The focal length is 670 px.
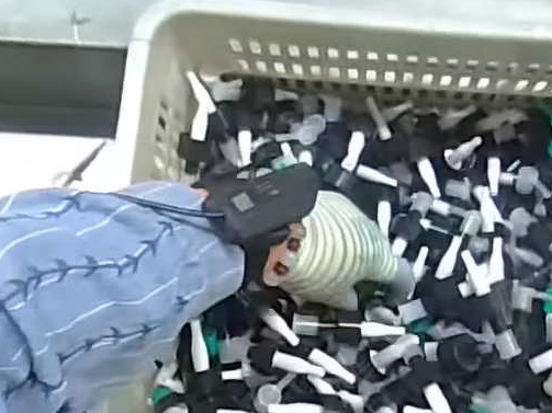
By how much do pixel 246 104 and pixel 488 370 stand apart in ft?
1.032

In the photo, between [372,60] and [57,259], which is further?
[372,60]

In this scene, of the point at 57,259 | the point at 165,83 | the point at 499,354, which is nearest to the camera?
the point at 57,259

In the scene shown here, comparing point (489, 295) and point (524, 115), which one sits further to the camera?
point (524, 115)

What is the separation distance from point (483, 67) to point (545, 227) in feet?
0.510

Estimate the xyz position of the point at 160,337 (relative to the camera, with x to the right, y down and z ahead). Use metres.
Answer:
(-0.062, 0.073, 0.375)

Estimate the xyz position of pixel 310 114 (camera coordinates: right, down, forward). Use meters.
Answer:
(0.034, -0.087, 0.642)

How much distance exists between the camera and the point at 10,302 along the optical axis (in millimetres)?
299

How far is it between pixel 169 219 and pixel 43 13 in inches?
14.82

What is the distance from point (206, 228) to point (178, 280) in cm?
3.9

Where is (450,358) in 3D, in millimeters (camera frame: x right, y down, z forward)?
(137, 118, 510)

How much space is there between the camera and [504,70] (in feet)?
1.810

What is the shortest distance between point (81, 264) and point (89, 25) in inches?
15.11

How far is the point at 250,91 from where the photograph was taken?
24.54 inches

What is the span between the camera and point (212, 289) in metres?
0.397

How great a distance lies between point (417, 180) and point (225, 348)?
0.242 metres

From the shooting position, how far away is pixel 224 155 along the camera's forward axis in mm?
634

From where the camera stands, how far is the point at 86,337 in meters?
0.344

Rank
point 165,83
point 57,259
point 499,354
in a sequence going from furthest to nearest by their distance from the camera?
1. point 165,83
2. point 499,354
3. point 57,259

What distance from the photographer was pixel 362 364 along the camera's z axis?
1.782 ft

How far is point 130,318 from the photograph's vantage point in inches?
13.96

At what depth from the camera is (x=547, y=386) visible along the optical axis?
1.645 ft
